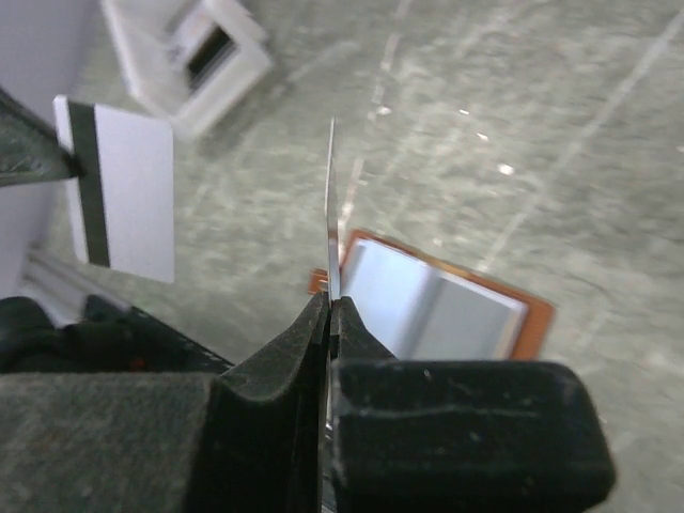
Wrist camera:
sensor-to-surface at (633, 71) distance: 25.4 centimeters
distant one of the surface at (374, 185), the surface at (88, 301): the surface at (88, 301)
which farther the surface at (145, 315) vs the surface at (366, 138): the surface at (145, 315)
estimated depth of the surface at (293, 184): 38.2 centimeters
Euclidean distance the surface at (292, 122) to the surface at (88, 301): 35.4 centimeters
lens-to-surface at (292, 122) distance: 39.0 centimeters
